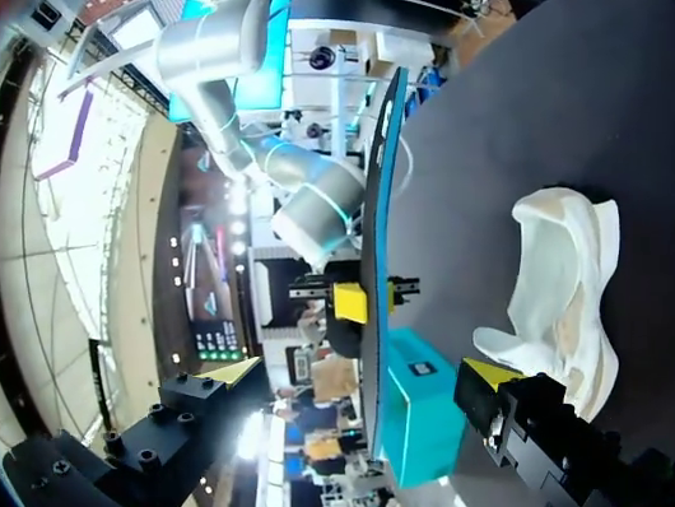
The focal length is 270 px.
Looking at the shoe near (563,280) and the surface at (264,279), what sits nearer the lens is the shoe near (563,280).
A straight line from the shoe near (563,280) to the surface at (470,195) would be 30 cm long.
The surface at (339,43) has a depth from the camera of 223 cm.
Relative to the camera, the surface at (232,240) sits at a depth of 616 cm.
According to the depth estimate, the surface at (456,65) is 150 cm from the camera.
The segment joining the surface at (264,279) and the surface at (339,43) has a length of 521 cm.
